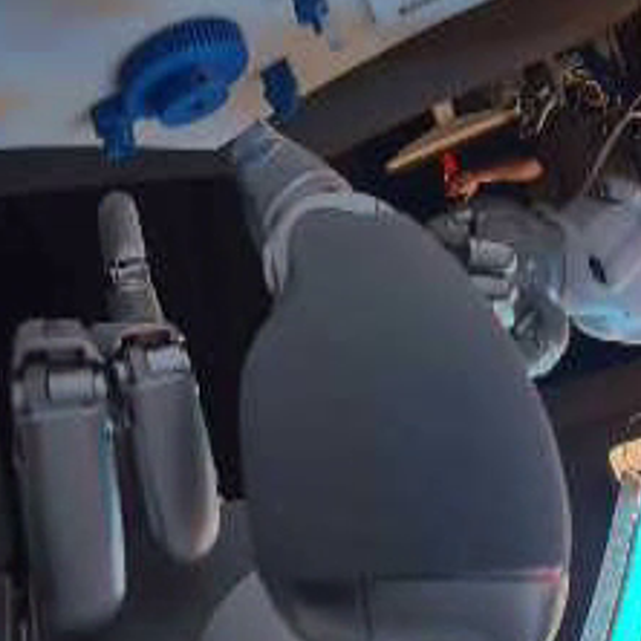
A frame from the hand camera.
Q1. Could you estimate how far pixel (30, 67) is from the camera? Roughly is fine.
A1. About 10 centimetres.

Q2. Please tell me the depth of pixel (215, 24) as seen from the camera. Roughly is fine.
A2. About 13 centimetres from the camera.

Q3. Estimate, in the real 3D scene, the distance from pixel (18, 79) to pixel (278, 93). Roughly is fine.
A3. Around 14 centimetres.

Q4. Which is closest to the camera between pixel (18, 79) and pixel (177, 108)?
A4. It looks like pixel (18, 79) is nearer.

